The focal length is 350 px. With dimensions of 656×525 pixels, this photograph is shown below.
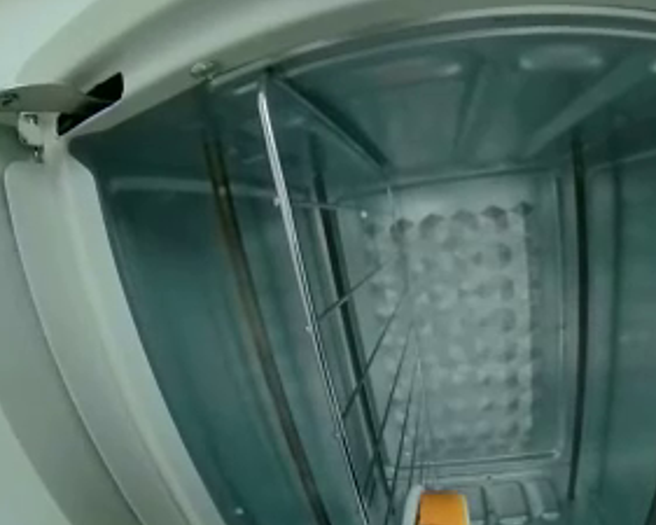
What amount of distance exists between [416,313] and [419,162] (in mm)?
141

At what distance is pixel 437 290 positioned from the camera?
0.312 m

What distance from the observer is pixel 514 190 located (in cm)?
27.9

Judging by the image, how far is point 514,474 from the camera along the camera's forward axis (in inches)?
11.30

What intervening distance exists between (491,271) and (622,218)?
0.402 feet

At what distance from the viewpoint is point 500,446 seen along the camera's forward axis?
0.307 m

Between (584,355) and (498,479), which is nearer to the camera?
(584,355)

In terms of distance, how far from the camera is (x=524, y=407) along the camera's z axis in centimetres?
29.7

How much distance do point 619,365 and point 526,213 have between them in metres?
0.148

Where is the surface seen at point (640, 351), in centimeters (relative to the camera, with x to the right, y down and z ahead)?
(20.3, 4.7, 17.1)

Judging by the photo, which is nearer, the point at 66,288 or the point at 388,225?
the point at 66,288

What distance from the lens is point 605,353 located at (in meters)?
0.213

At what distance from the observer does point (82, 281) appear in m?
0.095

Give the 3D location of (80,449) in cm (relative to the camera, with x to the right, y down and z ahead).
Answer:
(-7.9, 5.2, 9.0)

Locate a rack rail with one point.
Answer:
(278, 327)

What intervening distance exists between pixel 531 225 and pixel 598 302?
0.290ft

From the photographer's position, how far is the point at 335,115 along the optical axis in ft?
0.418

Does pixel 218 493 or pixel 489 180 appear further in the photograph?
pixel 489 180
